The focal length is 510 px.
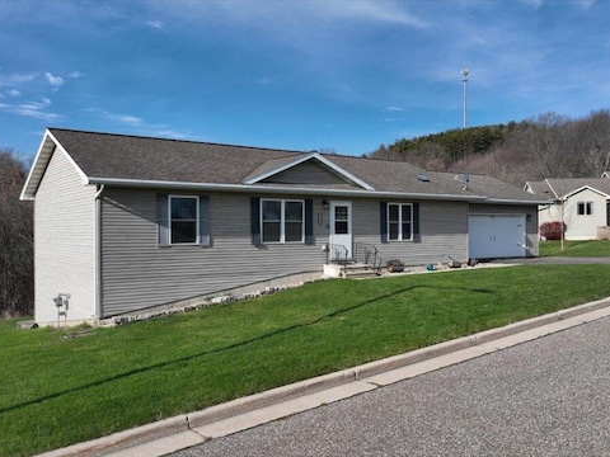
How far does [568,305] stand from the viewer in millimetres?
9637

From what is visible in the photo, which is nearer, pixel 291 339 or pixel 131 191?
pixel 291 339

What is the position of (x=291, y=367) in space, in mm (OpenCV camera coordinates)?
(-165, 1705, 6252)

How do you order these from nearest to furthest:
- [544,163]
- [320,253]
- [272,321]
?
1. [272,321]
2. [320,253]
3. [544,163]

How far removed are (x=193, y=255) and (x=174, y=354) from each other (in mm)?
6032

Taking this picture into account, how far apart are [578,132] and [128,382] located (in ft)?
223

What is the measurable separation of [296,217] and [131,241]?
5045mm

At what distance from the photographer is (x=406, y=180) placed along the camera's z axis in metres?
19.2

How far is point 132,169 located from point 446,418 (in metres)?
10.6

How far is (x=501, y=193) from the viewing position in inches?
878

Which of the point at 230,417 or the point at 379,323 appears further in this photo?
the point at 379,323

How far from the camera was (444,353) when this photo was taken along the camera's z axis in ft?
23.1

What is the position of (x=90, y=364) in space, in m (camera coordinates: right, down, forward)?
(-3.26, 2.08, 7.69)

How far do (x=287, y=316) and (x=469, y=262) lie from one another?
37.7ft

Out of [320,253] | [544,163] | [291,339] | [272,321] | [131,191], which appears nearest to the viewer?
[291,339]

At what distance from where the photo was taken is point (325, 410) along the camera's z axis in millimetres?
5037

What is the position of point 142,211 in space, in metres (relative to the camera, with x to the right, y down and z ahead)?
(-4.10, -0.43, 12.82)

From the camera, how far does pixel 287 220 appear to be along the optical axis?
15359 millimetres

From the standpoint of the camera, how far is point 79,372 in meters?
7.16

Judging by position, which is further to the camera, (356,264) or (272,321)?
(356,264)

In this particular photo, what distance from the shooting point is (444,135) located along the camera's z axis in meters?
77.9

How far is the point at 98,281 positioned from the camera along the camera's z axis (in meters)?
12.1

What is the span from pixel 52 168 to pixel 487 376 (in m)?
14.5
